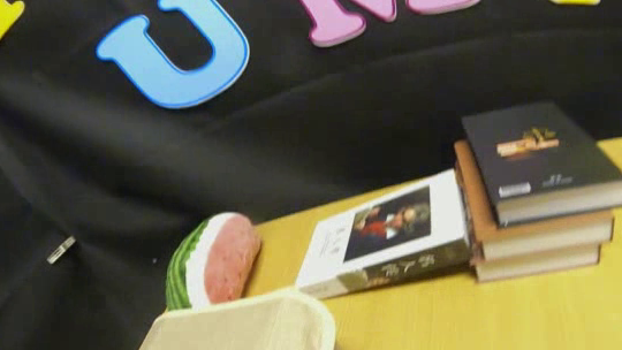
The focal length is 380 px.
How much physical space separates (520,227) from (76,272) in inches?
45.78

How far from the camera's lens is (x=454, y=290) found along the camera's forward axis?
1.456 ft

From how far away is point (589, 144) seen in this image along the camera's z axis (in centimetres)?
41.0

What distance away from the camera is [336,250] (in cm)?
56.6

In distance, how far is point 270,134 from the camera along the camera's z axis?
0.84 m

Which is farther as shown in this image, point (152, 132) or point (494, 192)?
point (152, 132)

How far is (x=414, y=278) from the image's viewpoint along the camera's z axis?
1.633 ft

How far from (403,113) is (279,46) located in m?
0.29

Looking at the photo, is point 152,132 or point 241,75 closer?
point 241,75

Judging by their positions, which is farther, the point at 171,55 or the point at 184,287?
the point at 171,55

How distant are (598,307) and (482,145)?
0.30m

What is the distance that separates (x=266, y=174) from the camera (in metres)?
0.89

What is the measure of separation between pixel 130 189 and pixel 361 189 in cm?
60.6

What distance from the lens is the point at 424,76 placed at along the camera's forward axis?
2.379 feet

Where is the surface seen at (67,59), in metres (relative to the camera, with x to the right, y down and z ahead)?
(-0.591, -0.398, 0.792)

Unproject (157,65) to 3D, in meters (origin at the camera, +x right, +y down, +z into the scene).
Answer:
(-0.334, -0.313, 0.793)

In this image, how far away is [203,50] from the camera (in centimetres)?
76.7

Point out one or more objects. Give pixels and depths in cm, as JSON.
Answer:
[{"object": "pale book", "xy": [387, 238], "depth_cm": 51.4}, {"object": "worktop", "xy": [571, 325], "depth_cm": 31.0}, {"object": "watermelon-slice toy", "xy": [214, 261], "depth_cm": 60.4}]
